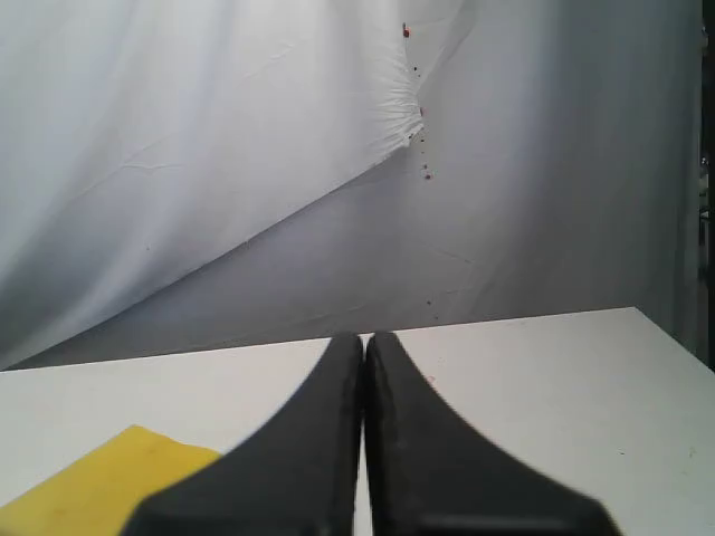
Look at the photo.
Please tell me the depth of the point at (x=99, y=485) as seen from the camera. Use inches. Answer: 15.4 in.
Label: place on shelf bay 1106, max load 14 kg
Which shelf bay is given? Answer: Bay 1106
Please compute the straight-line distance between the point at (x=99, y=485) and the surface at (x=413, y=20). Use inches. Answer: 27.0 in.
Depth-wise, which is further back, the surface at (x=141, y=352) or the surface at (x=413, y=20)? Answer: The surface at (x=141, y=352).
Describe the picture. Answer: A dark two-fingered gripper points over a white table with a flat yellow item on it, in front of a hanging white and grey sheet.
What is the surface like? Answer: It is a plain white tabletop with a sheet hanging behind it.
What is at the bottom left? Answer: A flat yellow object
